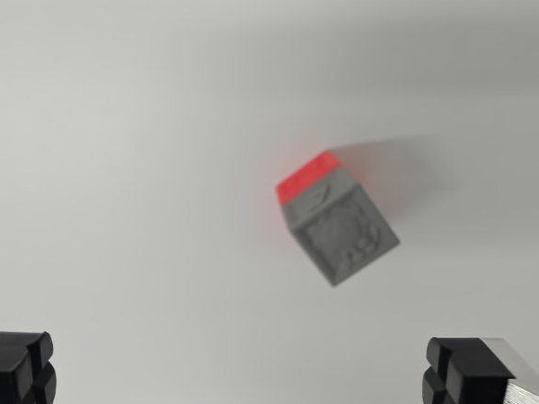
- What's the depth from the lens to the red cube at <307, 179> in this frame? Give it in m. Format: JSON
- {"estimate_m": 0.37}
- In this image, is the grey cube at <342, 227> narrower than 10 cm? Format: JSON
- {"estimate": true}
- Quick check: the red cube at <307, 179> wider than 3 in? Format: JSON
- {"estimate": false}
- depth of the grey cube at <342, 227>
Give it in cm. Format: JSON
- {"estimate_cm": 31}
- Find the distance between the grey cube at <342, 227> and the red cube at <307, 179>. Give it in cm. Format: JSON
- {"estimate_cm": 7}
